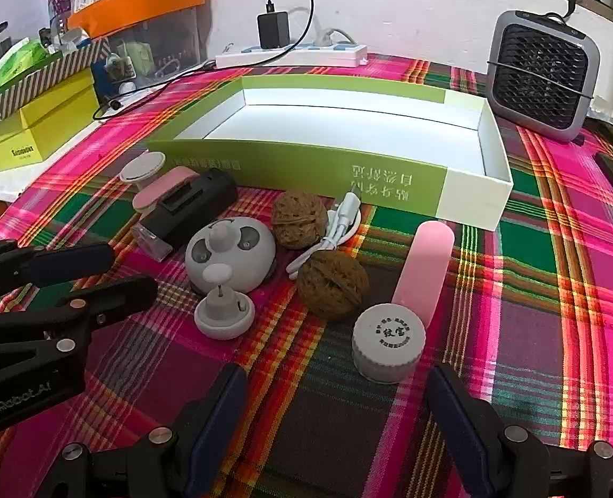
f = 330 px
In this picture, how far from the camera is the empty green box at (x=316, y=164) in centimeters? Answer: 18.1 centimeters
please estimate depth for the grey dome at (x=231, y=251)
(Unit: centimeters) Answer: 14.9 centimeters
Can you tell how far the walnuts at (x=332, y=283) is from the camera in centimeters? Answer: 12.8 centimeters
